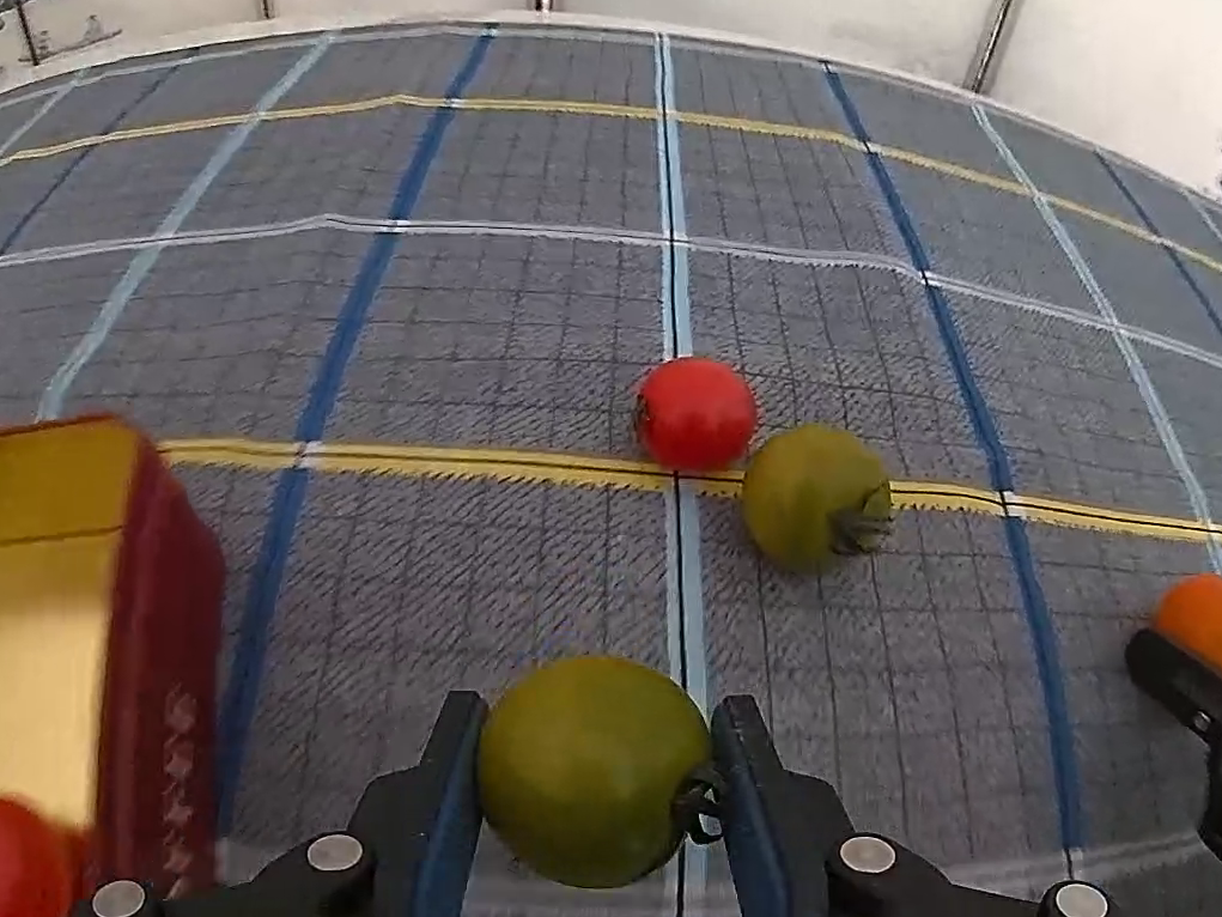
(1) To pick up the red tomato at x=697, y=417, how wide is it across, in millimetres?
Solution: It measures about 31 mm.
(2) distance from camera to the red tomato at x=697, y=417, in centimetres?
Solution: 17.9 cm, roughly.
